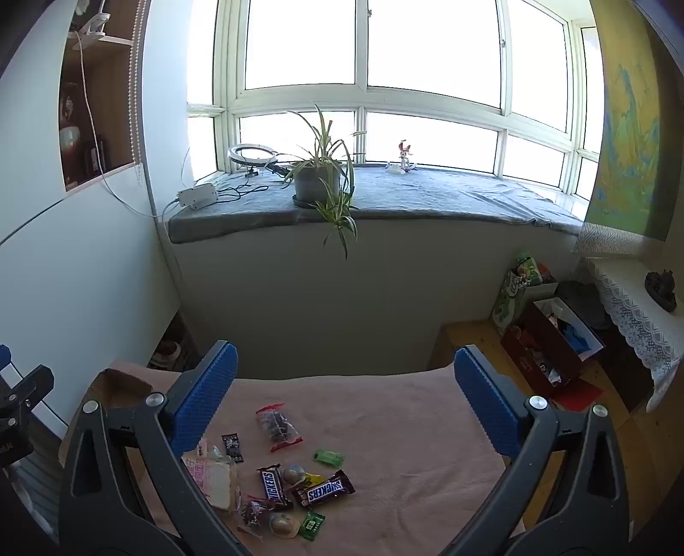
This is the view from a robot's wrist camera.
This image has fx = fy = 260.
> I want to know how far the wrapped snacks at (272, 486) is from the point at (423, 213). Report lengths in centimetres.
72.1
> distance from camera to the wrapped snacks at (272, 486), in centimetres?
26.4
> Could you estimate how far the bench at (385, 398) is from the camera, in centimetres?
41.6
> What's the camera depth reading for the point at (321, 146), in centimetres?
69.6
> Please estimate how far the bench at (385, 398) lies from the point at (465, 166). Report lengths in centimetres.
177.9
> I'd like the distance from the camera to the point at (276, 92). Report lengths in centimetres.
130.2
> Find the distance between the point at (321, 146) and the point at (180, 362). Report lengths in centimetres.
91.4
